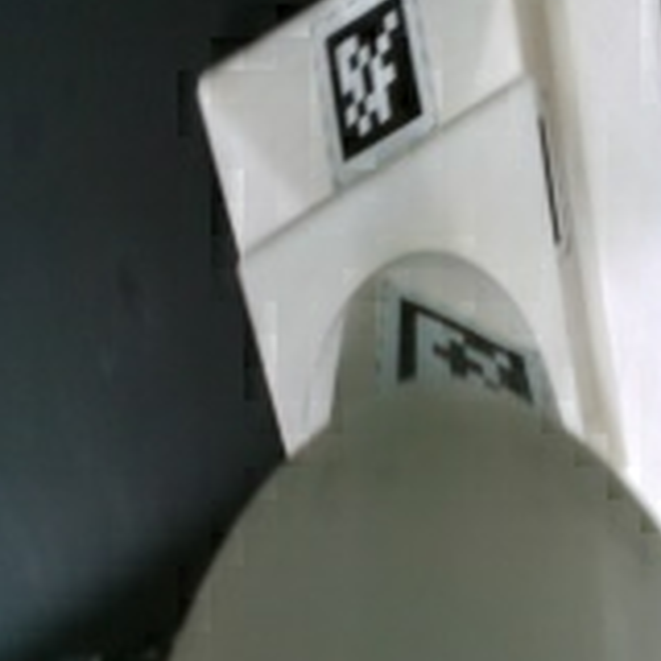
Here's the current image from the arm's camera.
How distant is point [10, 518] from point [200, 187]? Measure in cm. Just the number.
8.5

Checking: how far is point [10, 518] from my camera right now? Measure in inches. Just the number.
8.2

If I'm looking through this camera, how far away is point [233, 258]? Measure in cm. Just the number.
18.9

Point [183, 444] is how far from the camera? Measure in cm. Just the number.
20.1

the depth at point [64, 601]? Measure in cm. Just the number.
21.3

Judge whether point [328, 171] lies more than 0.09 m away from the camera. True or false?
True.

